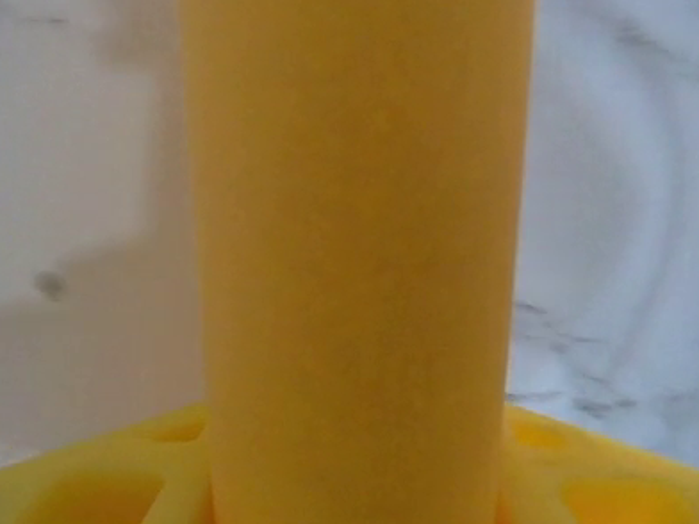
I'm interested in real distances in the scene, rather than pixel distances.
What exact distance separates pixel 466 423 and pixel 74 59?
0.081 meters

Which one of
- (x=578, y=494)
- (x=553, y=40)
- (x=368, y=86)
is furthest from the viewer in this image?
(x=553, y=40)

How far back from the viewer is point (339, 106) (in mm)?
50

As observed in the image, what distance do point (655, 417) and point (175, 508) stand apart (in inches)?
8.00

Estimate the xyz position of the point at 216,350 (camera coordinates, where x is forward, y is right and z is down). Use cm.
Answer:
(6.2, -1.2, 0.8)

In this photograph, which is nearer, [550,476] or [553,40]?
[550,476]

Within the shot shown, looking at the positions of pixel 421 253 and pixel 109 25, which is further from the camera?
pixel 109 25

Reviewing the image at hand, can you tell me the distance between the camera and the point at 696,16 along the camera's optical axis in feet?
0.613

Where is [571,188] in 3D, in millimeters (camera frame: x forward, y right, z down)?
(176, 57, -19)

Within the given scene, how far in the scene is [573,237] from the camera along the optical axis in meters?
0.182

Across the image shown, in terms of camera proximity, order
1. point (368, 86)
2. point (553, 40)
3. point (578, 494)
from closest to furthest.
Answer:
1. point (368, 86)
2. point (578, 494)
3. point (553, 40)

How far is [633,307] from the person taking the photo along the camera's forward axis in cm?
20.6

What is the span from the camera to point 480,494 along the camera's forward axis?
6.7 cm

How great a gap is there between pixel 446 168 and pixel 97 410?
9.2 centimetres

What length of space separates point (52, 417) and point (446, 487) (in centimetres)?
8.1

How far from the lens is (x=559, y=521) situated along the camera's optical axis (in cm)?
6.3

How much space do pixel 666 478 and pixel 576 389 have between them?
13.6cm

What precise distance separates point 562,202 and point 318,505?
13.2 centimetres

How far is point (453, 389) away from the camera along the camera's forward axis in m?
0.061

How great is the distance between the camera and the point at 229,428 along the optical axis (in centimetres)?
6.4

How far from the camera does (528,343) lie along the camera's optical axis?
7.23 inches

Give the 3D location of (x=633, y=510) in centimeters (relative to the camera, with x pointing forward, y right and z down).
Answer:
(7.2, 2.9, 2.5)

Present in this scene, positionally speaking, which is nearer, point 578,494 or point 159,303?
point 578,494
